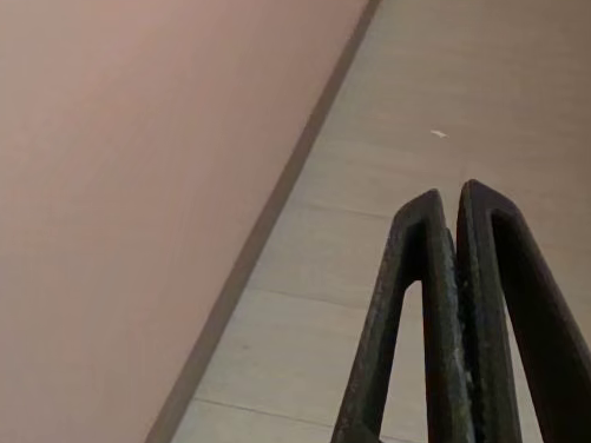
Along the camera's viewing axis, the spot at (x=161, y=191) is 78.1 cm out.
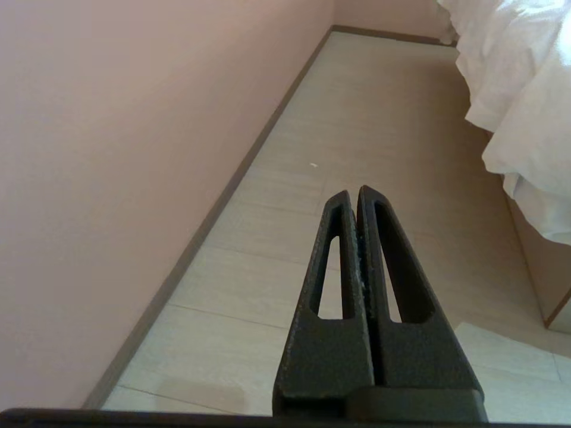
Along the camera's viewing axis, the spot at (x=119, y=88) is 65.2 cm out.
